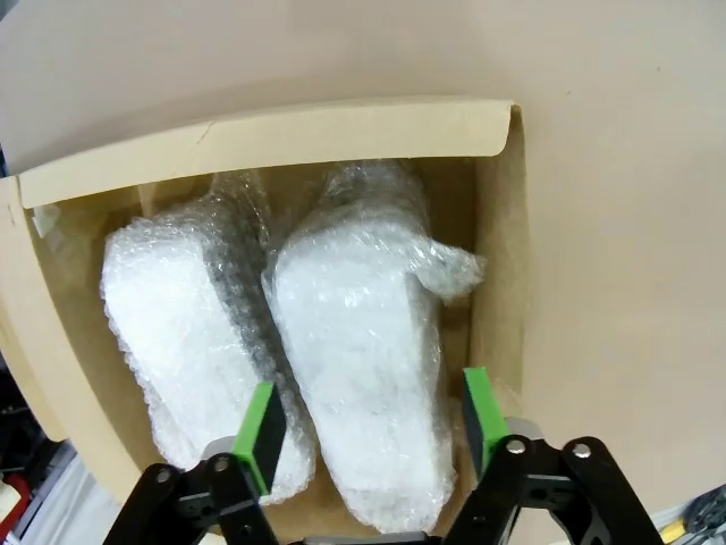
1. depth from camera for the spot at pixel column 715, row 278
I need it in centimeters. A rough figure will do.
around 20cm
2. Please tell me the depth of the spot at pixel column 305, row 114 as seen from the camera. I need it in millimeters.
around 102mm
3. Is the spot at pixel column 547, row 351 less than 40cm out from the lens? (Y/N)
Y
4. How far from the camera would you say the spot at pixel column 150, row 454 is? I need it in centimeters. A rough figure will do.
around 20cm
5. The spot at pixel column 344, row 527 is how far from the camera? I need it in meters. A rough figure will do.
around 0.22m
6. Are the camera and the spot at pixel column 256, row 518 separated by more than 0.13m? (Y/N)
N
